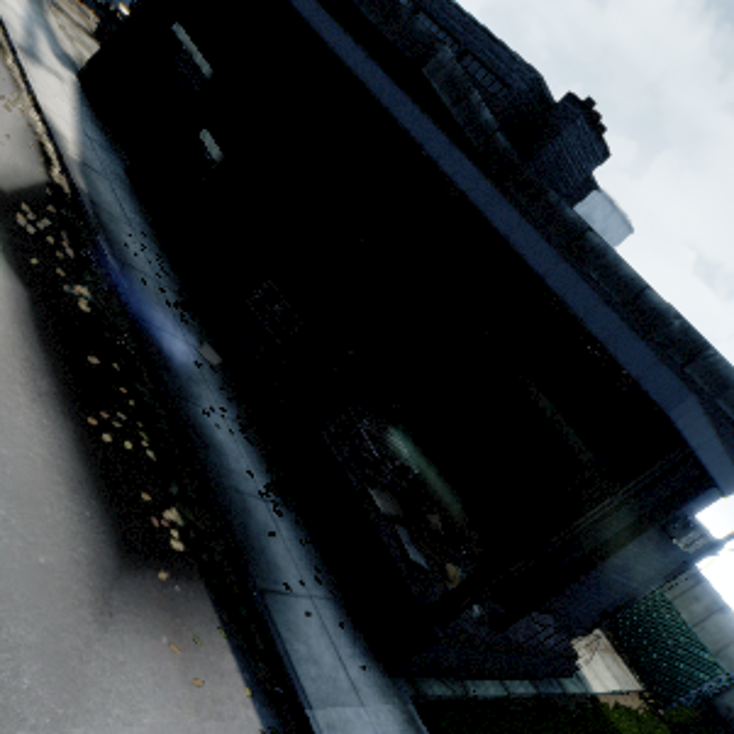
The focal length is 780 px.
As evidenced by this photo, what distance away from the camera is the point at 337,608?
12132mm

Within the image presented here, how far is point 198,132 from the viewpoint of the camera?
18253mm

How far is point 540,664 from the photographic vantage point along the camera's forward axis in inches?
656

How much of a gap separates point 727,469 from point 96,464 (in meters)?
9.58

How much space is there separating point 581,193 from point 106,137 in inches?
505

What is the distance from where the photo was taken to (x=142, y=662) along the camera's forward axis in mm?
8015

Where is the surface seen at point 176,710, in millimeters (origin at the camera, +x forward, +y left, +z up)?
(7932, 2026, -3636)

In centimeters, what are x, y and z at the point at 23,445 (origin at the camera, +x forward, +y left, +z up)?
(891, 410, -94)

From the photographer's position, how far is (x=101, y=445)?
10265mm

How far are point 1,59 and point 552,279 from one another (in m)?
14.7

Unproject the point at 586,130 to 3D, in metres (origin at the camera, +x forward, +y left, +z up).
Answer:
(19.18, -5.07, 5.53)

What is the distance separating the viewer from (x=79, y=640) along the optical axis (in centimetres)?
750

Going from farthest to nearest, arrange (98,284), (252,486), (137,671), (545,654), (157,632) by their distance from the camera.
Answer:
(545,654)
(98,284)
(252,486)
(157,632)
(137,671)

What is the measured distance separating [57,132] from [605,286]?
1231 centimetres

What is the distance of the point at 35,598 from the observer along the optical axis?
7.40m

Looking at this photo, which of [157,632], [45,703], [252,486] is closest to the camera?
[45,703]

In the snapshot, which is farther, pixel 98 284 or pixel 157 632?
pixel 98 284

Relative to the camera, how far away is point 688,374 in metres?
14.9

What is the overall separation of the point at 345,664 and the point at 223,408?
5.09 metres

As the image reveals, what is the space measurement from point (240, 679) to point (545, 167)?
14509mm

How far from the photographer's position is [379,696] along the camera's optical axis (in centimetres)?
1125

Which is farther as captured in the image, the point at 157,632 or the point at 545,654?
the point at 545,654

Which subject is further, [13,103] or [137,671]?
[13,103]
